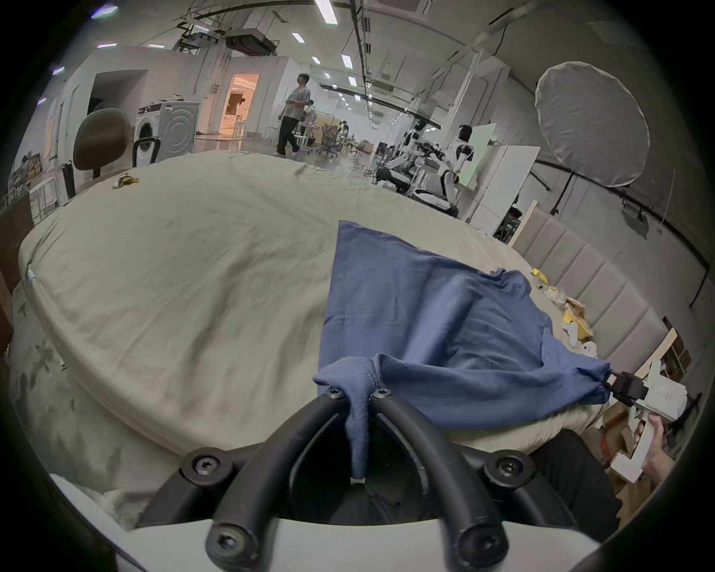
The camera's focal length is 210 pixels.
**does point x=324, y=291 sit closer to the lens than point x=373, y=226 does
1: Yes
2: No**
1

**Which one's nearer, point x=374, y=289 or point x=485, y=443?
1: point x=374, y=289
2: point x=485, y=443**
2

**From the camera, how far is point x=534, y=343?
1: 32.6 cm
2: 18.0 cm
3: 59.0 cm
4: 107.0 cm**
1

**Let me know the depth of point x=329, y=287.
1: 27.4 cm
2: 19.2 cm**
1

